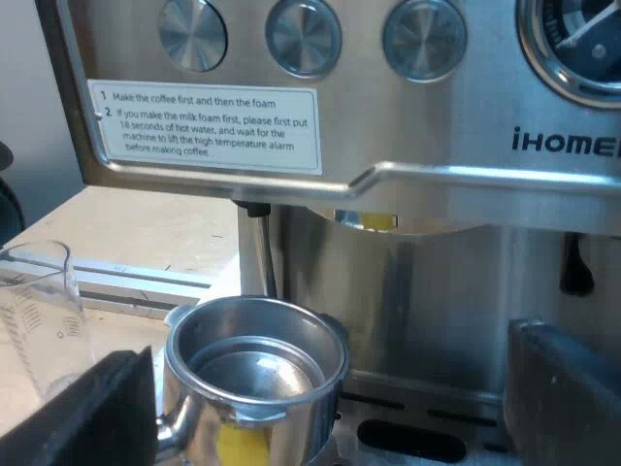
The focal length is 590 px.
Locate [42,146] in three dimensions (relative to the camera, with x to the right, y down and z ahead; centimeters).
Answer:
(-52.7, -18.7, 113.7)

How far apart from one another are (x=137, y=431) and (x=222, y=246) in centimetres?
51.2

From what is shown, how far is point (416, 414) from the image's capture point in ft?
1.07

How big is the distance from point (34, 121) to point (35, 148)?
5.2cm

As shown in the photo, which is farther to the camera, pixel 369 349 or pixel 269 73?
pixel 369 349

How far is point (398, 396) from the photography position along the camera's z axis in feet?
1.11

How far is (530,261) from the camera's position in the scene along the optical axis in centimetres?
28.9

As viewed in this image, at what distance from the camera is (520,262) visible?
11.44 inches

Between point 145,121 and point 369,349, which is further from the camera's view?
point 369,349

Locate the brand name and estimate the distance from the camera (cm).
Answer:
(568, 144), 14.6 cm

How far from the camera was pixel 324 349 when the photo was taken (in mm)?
214

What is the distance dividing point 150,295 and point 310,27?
14.94 inches

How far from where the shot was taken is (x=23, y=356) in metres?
0.39

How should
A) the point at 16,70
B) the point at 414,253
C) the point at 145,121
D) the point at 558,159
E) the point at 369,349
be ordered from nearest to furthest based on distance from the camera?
the point at 558,159 → the point at 145,121 → the point at 414,253 → the point at 369,349 → the point at 16,70

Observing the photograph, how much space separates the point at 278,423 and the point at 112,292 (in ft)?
1.19

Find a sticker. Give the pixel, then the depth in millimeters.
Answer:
(204, 124), 171 millimeters

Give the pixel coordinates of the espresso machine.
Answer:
[437, 223]

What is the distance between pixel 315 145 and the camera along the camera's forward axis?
165mm

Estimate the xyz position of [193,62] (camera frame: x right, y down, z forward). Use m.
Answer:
(-0.034, -0.049, 0.162)

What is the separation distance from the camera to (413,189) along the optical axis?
0.536 ft

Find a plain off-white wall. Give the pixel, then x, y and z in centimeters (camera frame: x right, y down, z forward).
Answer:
[24, 107], at (-54.5, -25.4, 110.7)
